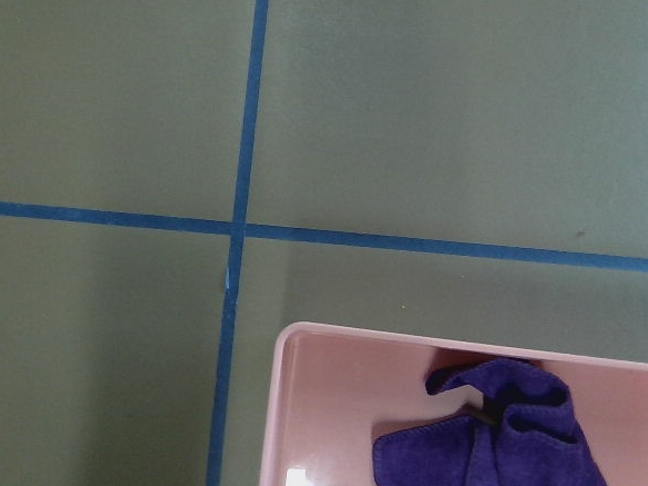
> Now find how far the spot at pixel x=405, y=472 is from the spot at pixel x=118, y=181.
a. 0.289 m
b. 0.578 m
c. 1.154 m
d. 0.145 m
a. 0.289 m
> Now find how far the spot at pixel x=136, y=283 is from the spot at pixel x=601, y=22.
a. 0.414 m
b. 0.236 m
c. 1.272 m
d. 0.726 m
a. 0.414 m
> Now find how far the spot at pixel x=117, y=155 is from the spot at pixel x=123, y=107.
a. 0.010 m
b. 0.037 m
c. 0.005 m
d. 0.019 m
b. 0.037 m
> Are the camera and the spot at pixel x=405, y=472 separated by more than 0.1 m?
a. Yes
b. No
a. Yes
> Tell me if the spot at pixel x=136, y=283 is nearer to the camera than 0.21 m.
a. No
b. Yes
a. No
> is the spot at pixel x=117, y=155 further away than 0.51 m from cam
a. No
b. Yes
a. No
> how far away is the spot at pixel x=118, y=181 from the camera in this shot
a. 0.687 m
b. 0.378 m
b. 0.378 m
